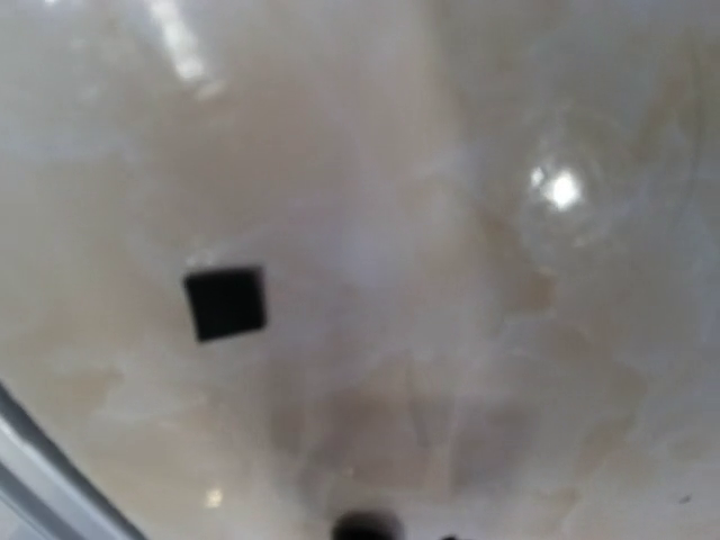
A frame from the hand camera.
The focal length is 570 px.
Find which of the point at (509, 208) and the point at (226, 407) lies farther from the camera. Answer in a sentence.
Comparing the point at (509, 208) with the point at (226, 407), the object at greater depth is the point at (226, 407).
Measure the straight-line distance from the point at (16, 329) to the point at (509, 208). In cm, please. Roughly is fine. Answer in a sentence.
The distance from the point at (16, 329) to the point at (509, 208) is 7 centimeters.
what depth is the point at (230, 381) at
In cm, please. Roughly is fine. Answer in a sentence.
The depth of the point at (230, 381) is 8 centimeters.
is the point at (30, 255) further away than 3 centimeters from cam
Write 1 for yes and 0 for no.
1
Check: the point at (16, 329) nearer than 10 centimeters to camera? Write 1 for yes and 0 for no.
1
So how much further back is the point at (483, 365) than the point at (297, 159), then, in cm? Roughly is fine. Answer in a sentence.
The difference in camera distance, the point at (483, 365) minus the point at (297, 159), is 2 centimeters.
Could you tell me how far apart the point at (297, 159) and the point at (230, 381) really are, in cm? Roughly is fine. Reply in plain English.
Straight-line distance, the point at (297, 159) to the point at (230, 381): 4 centimeters.
